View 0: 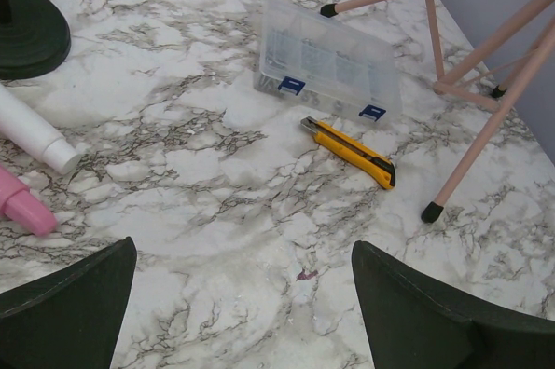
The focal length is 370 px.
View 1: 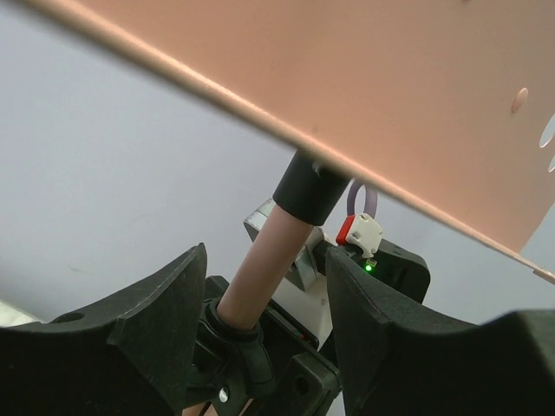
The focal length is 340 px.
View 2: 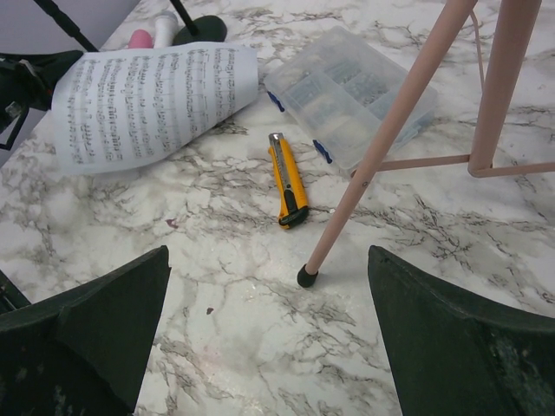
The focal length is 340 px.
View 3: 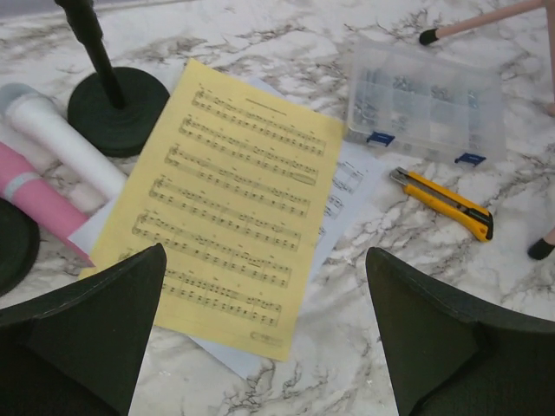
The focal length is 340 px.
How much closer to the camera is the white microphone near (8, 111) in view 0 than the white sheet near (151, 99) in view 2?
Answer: 177 mm
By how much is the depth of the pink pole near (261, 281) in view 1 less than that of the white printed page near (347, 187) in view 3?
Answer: 263 mm
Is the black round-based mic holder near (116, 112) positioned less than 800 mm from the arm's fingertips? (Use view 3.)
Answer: yes
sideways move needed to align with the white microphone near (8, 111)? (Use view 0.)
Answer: left: 206 mm
